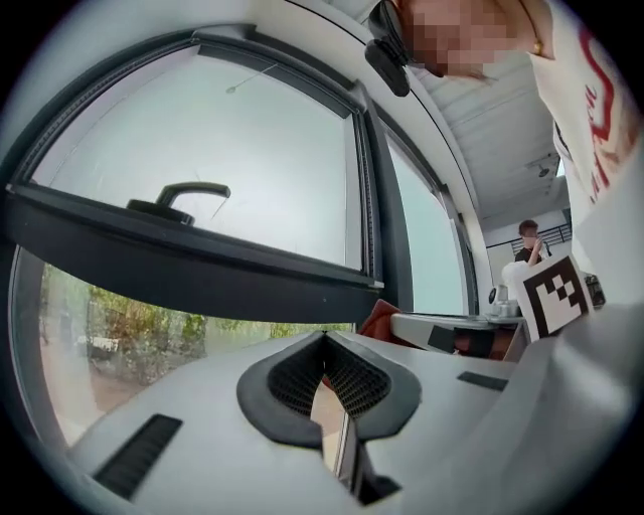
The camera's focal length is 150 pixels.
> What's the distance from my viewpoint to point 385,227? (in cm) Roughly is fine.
35 cm
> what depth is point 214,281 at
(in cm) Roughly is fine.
17 cm
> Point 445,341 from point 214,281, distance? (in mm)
245 mm
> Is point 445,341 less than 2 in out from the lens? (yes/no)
no
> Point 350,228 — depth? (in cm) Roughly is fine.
39 cm
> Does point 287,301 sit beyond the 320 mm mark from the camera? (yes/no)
no
